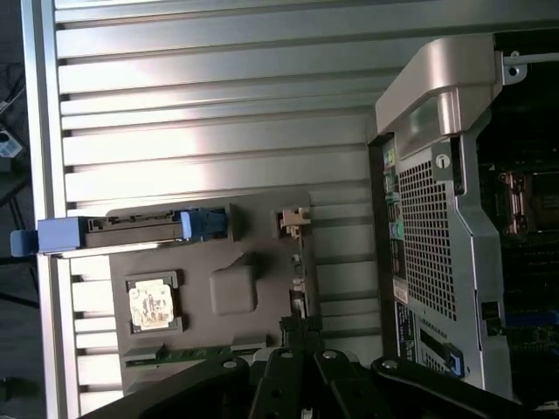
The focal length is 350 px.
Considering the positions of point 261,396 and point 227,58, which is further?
point 227,58

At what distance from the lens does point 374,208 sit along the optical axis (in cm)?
34.9

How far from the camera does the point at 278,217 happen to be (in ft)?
1.063

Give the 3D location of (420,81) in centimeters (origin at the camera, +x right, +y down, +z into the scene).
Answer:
(9.0, -8.4, 21.7)

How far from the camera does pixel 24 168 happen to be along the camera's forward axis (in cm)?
116.8

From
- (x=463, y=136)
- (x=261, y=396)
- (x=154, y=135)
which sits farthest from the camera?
(x=154, y=135)

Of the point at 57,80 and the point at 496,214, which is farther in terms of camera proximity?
the point at 57,80

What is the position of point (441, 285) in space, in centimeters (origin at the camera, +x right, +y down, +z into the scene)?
(11.5, 5.1, 24.1)

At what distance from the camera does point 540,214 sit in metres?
0.343

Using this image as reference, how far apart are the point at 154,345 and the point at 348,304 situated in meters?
0.209

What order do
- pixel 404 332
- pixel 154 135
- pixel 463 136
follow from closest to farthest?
pixel 463 136 < pixel 404 332 < pixel 154 135

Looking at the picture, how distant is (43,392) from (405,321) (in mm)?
1367

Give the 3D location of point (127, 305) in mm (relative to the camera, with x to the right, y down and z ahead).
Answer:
(-158, 97, 359)

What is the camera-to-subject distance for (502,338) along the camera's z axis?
0.650ft

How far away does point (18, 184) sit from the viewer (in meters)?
1.164

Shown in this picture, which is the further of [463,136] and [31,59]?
[31,59]

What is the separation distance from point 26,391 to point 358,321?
1.364 meters

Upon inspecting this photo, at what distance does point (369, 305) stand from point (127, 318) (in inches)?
10.06

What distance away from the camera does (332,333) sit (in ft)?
1.196

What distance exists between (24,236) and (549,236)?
0.451 metres

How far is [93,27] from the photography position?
375 mm

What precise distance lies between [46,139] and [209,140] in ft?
0.596

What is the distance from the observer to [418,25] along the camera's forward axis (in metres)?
0.363
